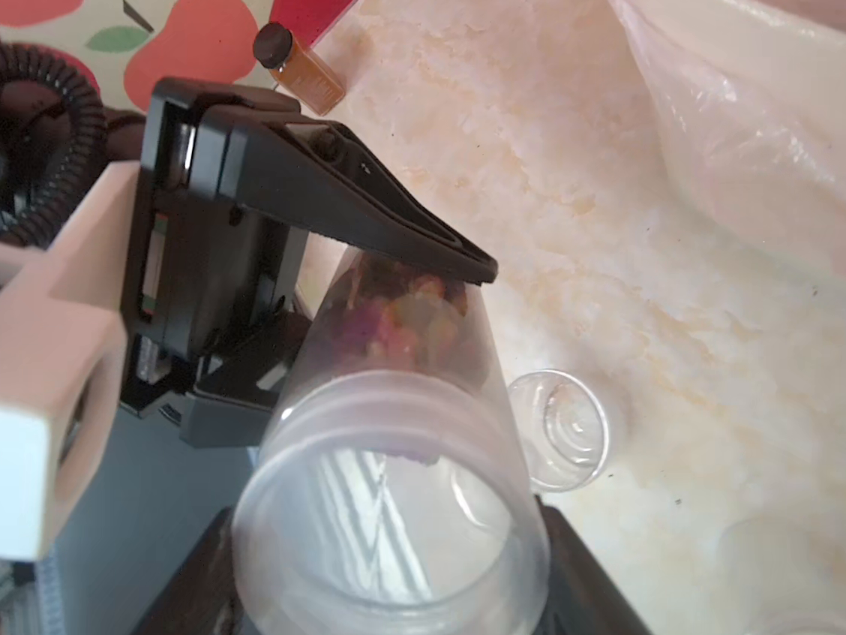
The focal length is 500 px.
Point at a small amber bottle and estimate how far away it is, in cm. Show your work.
Pixel: (301, 71)
Endpoints: (258, 33), (336, 104)
Apparent size = sqrt((336 - 258)**2 + (104 - 33)**2) = 105 px
True size ~ 11.1 cm
Depth = focal length * true size / apparent size = 500 * 11.1 / 105 = 52.9 cm
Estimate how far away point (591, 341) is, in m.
0.40
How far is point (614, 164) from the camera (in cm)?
42.1
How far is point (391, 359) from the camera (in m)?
0.10
